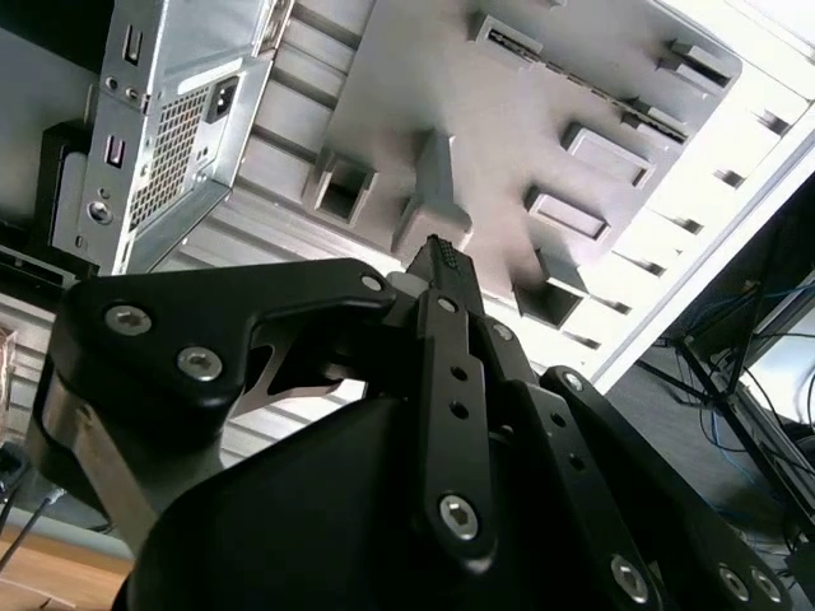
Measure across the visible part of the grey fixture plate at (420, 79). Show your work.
True size ≈ 21.5 cm
Edges: (355, 62), (659, 182)
Apparent size = √((659 − 355)² + (182 − 62)²) = 327 px
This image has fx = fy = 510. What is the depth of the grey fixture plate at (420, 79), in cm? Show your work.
Distance = focal length × true size / apparent size = 510 × 21.5 / 327 = 33.5 cm
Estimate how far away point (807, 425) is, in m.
1.386
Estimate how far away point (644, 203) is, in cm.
34.7
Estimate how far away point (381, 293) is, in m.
0.118
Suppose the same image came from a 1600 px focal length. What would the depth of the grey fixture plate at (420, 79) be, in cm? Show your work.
Distance = focal length × true size / apparent size = 1600 × 21.5 / 327 = 105.2 cm
